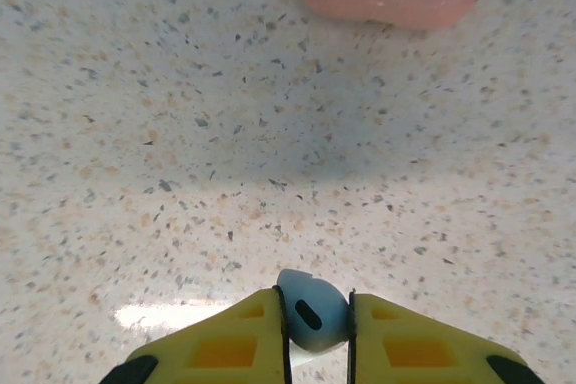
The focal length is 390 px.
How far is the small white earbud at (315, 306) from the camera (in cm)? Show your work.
Real size ≈ 1.7 cm
Edge pixels: (307, 273), (326, 350)
Size in the image = √((326 - 307)² + (350 - 273)²) = 79 px
Depth = focal length · real size / size in the image = 390 · 1.7 / 79 = 8.4 cm
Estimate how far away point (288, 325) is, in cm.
8.1
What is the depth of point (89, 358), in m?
0.15
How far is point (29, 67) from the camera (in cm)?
13.1
